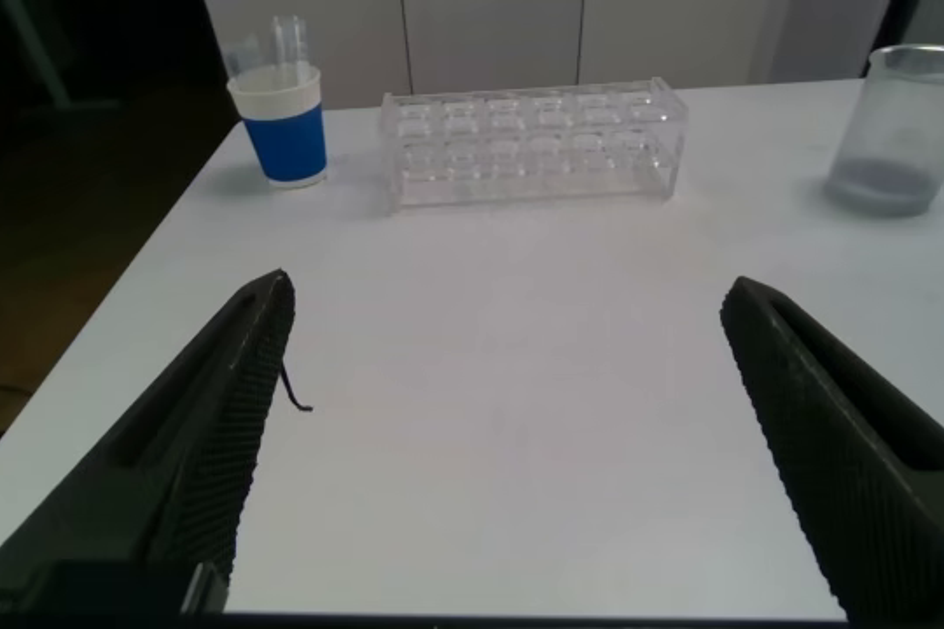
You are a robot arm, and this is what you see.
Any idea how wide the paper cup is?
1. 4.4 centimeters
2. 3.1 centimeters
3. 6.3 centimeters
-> 3
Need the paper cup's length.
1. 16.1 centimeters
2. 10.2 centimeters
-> 2
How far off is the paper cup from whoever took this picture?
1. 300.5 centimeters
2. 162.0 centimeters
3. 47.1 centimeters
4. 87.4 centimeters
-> 3
